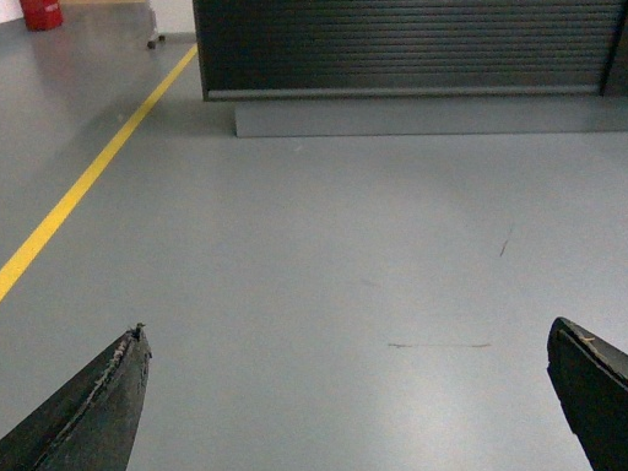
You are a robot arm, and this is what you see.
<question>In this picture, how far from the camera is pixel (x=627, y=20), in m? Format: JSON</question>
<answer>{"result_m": 1.5}</answer>
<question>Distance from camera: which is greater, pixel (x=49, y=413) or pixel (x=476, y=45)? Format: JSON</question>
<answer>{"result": "pixel (x=476, y=45)"}</answer>
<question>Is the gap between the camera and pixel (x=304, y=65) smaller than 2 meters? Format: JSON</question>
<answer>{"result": true}</answer>
